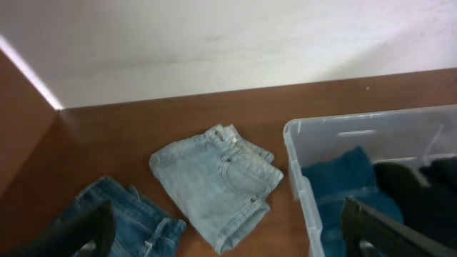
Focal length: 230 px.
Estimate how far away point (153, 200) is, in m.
0.481
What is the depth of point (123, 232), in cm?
38.3
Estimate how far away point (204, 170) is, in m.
0.468
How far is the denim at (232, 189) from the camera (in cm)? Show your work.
True size ≈ 22.3 cm
Edges: (191, 137), (258, 222)
Apparent size = √((258 - 191)² + (222 - 137)²) = 108 px
Distance = focal length × true size / apparent size = 230 × 22.3 / 108 = 47.5 cm
